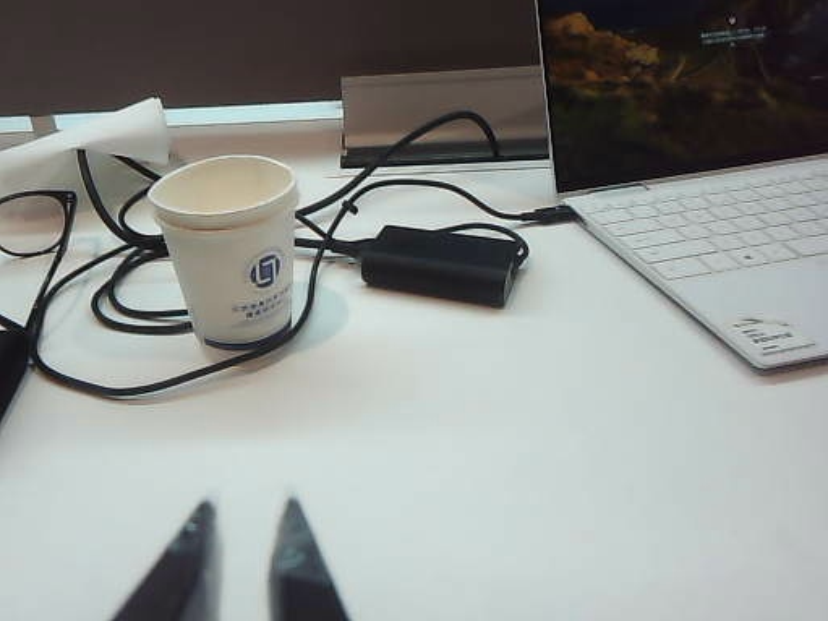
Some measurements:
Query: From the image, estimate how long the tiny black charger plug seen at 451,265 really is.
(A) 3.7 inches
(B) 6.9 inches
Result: (A) 3.7 inches
